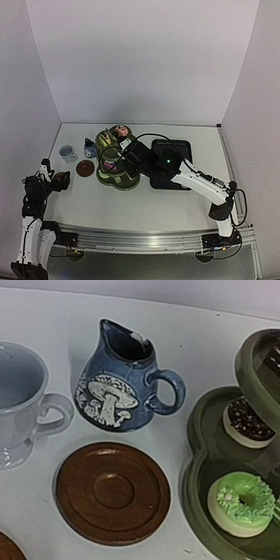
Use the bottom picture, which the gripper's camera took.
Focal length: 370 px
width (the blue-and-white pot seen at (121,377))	4.4 inches
